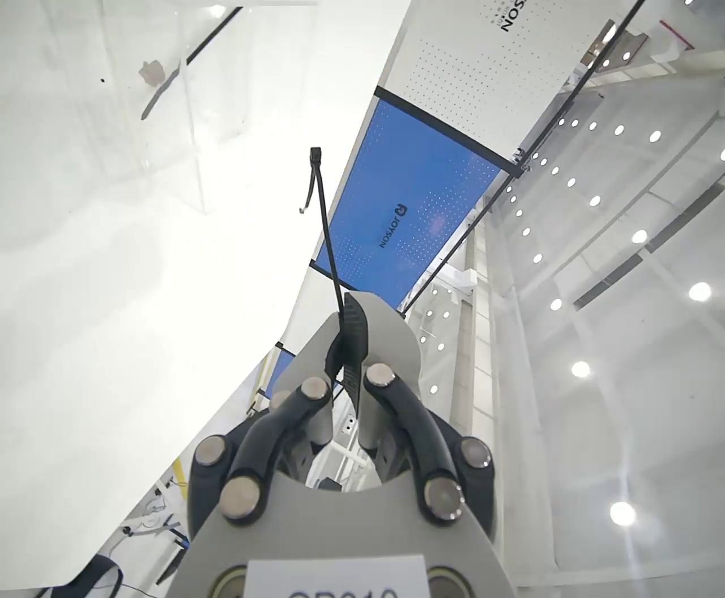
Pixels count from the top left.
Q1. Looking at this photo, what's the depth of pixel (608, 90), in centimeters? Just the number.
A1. 470.0

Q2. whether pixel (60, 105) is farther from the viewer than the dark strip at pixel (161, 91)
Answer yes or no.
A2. no

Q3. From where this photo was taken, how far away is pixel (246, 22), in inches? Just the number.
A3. 6.0

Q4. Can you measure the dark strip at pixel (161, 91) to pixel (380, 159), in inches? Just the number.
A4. 66.6

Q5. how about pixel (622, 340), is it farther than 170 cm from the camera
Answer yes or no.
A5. yes

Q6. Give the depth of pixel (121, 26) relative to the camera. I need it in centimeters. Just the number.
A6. 10.0

